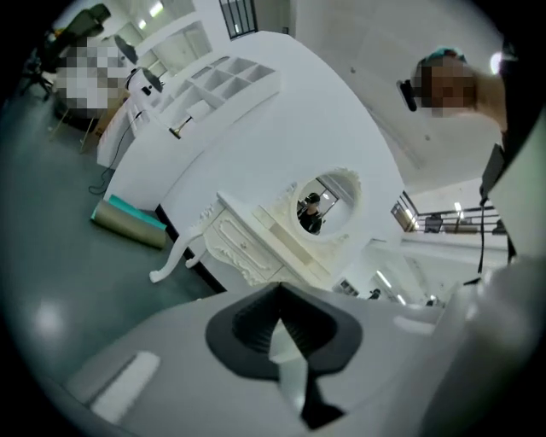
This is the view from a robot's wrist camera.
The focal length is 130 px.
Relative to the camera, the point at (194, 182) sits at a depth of 1001 mm.
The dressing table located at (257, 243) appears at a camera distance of 568 mm.
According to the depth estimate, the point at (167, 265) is 580 mm from the camera.
